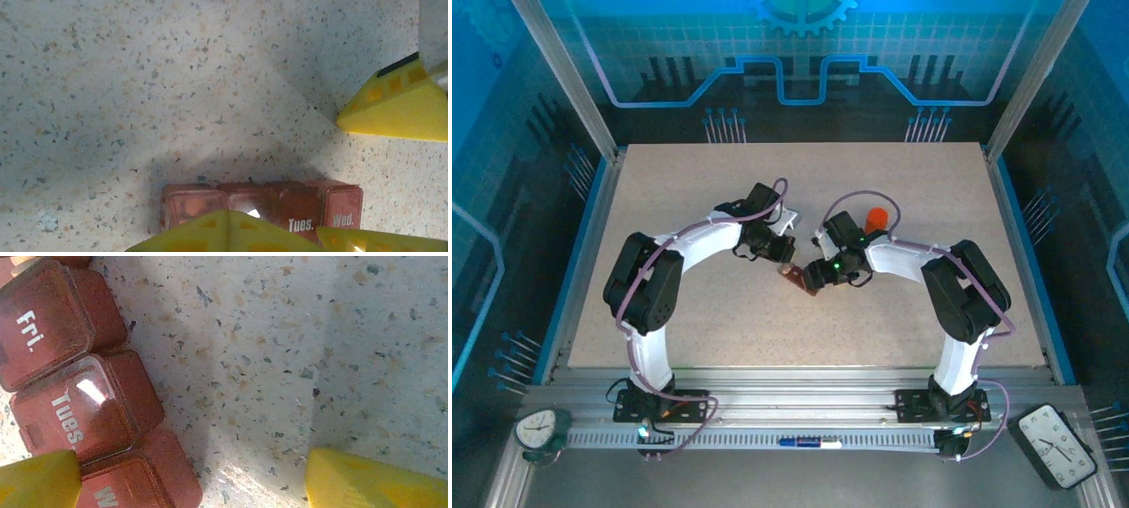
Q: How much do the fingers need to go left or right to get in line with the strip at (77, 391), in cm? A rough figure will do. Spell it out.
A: left by three centimetres
